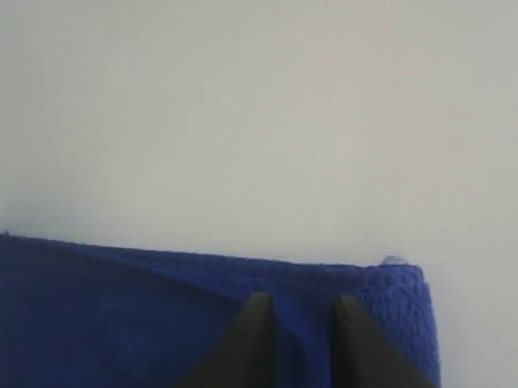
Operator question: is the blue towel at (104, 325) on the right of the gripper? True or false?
false

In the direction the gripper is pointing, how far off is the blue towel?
28 mm

